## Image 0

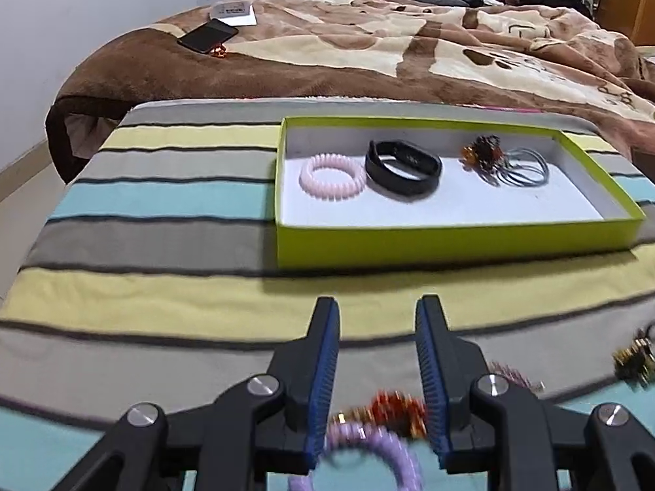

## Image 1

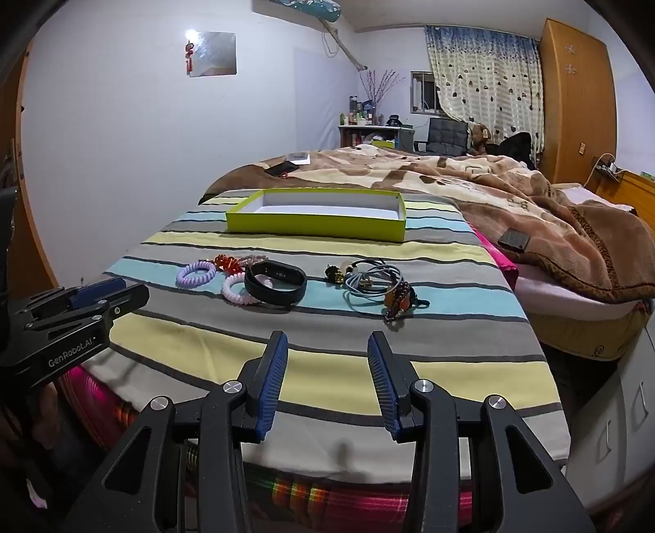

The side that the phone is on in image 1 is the right.
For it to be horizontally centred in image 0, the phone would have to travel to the right.
